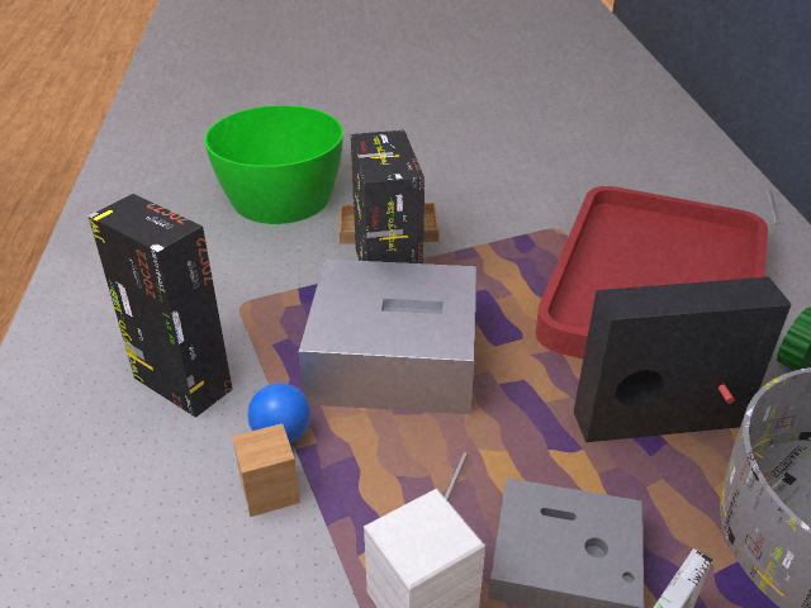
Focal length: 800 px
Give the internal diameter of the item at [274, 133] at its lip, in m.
0.130
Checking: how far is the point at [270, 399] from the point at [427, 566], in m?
0.177
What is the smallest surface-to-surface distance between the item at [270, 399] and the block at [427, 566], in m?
0.118
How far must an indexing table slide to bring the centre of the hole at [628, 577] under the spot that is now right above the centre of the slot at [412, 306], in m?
0.240
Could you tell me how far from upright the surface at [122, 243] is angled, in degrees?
0
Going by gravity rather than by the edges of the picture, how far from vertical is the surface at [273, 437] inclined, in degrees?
90
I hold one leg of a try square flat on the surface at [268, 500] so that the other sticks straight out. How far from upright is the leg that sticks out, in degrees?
90
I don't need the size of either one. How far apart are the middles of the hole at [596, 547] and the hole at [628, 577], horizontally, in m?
0.024
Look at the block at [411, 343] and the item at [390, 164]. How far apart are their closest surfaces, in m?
0.011
